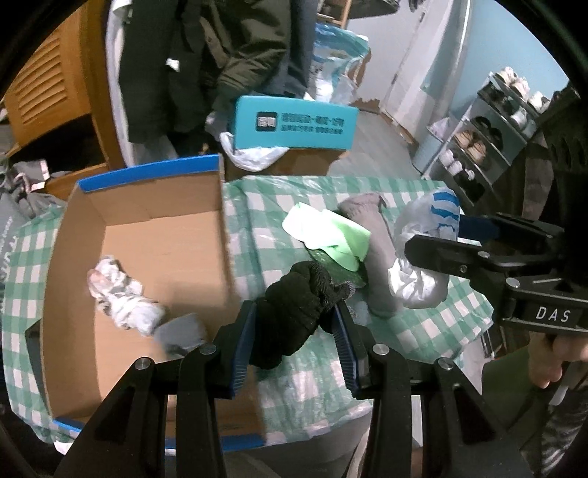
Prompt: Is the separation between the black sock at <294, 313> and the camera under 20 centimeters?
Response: yes

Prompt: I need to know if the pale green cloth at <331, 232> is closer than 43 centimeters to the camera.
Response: yes

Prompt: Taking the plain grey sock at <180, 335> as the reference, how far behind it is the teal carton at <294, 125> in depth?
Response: approx. 30.1 centimeters

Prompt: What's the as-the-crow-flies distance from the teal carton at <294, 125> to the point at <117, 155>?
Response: approx. 60.9 centimeters

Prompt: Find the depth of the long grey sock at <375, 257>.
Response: approx. 32.2 centimeters

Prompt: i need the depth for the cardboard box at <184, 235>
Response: approx. 30.7 centimeters

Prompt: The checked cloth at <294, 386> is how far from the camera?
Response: approx. 22.7 centimeters

